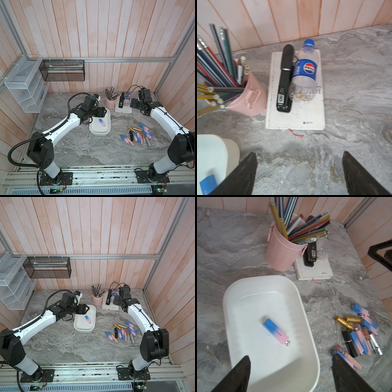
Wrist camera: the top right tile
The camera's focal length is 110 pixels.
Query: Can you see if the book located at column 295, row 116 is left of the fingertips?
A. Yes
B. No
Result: A. Yes
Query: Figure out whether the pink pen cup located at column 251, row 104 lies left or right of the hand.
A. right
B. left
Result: B. left
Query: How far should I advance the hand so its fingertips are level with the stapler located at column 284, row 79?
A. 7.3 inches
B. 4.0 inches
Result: A. 7.3 inches
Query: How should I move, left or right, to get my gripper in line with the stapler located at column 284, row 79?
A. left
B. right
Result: A. left
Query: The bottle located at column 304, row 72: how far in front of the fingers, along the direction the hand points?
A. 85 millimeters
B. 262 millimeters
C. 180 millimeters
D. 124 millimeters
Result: C. 180 millimeters
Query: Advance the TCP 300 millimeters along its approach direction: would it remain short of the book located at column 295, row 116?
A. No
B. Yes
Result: A. No
